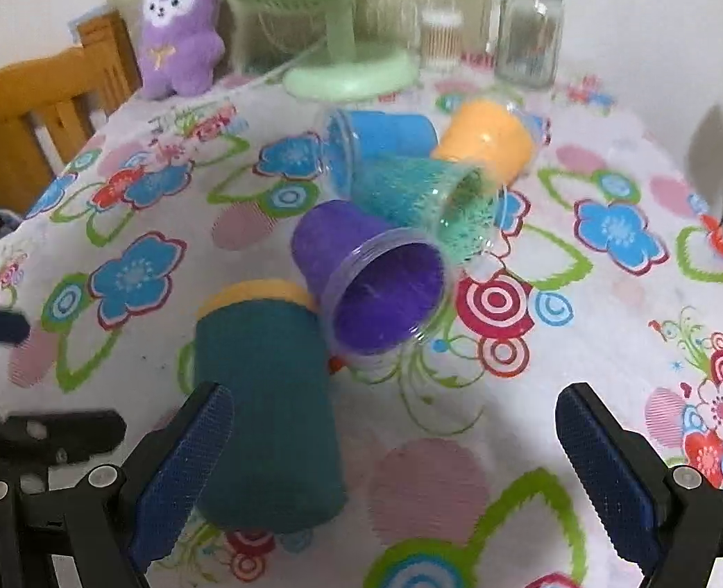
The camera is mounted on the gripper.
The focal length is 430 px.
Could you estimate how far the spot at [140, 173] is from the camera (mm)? 392 mm.
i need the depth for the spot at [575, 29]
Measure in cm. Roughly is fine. 50 cm.
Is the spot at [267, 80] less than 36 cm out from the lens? No.
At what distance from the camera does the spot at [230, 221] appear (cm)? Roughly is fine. 32 cm.
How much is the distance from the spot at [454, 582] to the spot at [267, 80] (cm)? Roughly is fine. 58 cm.
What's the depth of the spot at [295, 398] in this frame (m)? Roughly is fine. 0.17 m.
